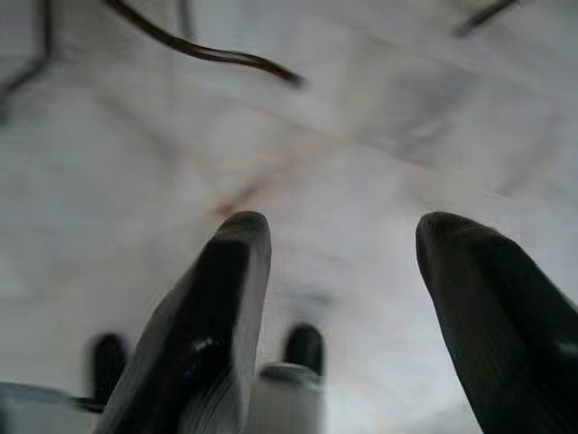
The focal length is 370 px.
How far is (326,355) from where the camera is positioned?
60.9cm

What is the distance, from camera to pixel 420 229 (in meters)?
0.10

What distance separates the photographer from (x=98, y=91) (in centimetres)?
81.9

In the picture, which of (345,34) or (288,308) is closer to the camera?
(288,308)

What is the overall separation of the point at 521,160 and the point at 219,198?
61.9 centimetres

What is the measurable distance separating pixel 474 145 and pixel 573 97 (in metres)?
0.24

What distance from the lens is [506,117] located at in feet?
2.48

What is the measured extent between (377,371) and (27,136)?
0.87 metres

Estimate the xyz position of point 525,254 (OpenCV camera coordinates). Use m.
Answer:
(0.043, 0.008, 0.067)

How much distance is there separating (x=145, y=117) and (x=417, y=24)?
63.8 centimetres

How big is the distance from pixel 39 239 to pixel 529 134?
3.423 ft

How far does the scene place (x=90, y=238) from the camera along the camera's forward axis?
0.75 m

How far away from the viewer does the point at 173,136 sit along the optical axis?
0.78 meters

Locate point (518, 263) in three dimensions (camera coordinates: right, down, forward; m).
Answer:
(0.041, 0.009, 0.065)

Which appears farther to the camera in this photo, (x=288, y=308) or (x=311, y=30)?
(x=311, y=30)

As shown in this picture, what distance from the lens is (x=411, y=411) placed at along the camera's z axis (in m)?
0.58

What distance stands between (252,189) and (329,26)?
41.5 centimetres

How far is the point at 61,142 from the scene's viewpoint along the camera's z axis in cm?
80.0

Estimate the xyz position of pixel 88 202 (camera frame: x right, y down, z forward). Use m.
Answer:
(-0.427, -0.022, 0.771)

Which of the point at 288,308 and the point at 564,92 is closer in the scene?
the point at 288,308

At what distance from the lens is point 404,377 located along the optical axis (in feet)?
1.94
